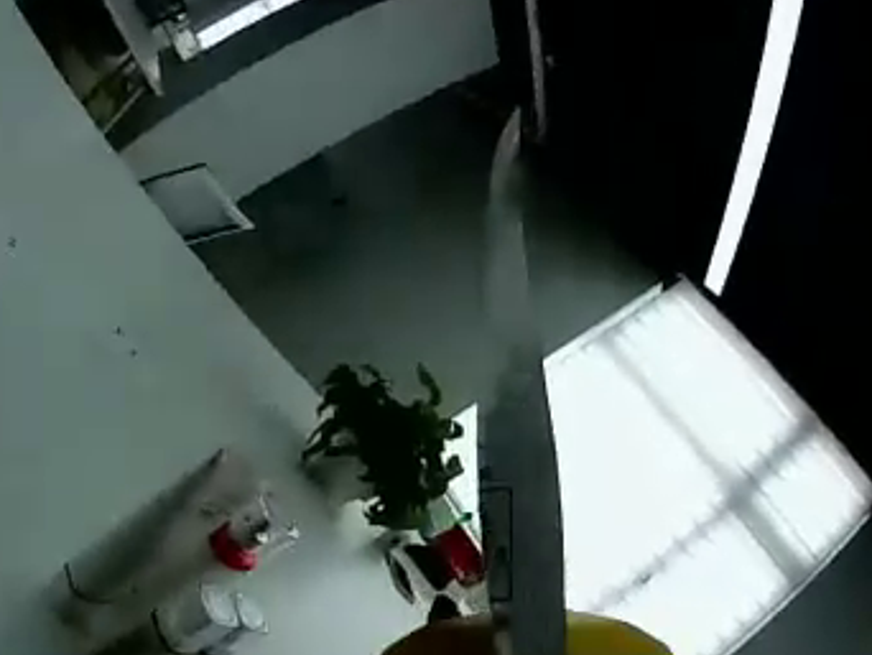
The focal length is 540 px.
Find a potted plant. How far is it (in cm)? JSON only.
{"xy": [376, 442], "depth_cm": 105.0}
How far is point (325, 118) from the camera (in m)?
2.78
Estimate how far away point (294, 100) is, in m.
2.56
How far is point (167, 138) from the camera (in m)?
2.24
